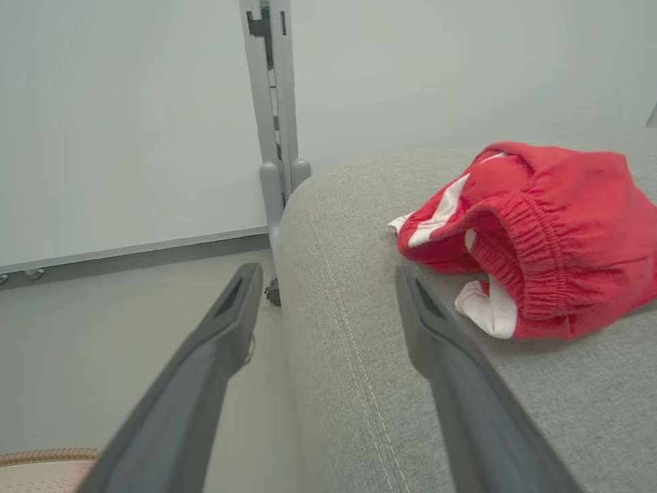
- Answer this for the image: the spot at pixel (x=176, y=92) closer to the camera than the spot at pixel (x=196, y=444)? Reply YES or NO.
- NO
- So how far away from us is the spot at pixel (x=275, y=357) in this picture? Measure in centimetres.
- 59.8 cm
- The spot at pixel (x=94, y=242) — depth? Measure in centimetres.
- 70.7 cm
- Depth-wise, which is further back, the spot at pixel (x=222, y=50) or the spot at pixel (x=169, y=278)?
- the spot at pixel (x=169, y=278)
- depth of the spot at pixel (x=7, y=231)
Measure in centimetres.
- 64.3 cm
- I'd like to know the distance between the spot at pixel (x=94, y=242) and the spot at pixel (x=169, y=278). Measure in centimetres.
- 17.5 cm
